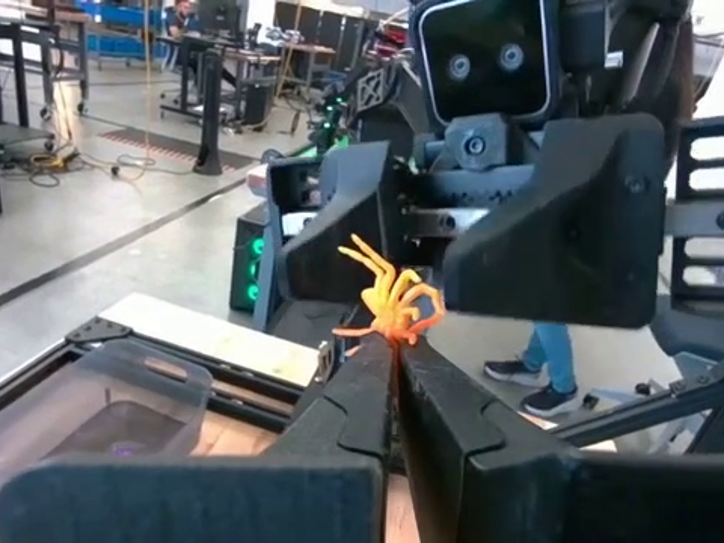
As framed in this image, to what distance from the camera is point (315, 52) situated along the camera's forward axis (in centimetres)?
531.0

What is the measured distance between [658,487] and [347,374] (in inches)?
2.09

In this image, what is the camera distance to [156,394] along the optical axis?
0.579 meters

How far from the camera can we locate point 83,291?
228.3cm

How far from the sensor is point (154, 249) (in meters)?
2.801

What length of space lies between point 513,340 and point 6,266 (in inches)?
103.35

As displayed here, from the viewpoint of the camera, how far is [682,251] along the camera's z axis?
0.487 ft

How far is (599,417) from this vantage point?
486mm

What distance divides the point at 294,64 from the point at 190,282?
392.4 centimetres

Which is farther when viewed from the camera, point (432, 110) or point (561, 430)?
point (561, 430)

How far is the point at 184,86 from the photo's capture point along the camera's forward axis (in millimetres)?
5449

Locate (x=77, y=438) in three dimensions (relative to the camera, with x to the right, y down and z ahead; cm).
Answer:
(-30.7, 18.0, 51.4)

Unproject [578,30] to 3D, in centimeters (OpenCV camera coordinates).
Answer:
(7.2, -8.0, 16.3)

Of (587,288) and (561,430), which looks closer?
(587,288)

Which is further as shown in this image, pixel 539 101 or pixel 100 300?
pixel 100 300

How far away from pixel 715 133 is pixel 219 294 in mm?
2496

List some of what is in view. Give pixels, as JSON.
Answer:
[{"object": "orange spider trinket", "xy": [389, 306]}]

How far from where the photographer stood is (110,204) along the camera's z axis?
128.10 inches
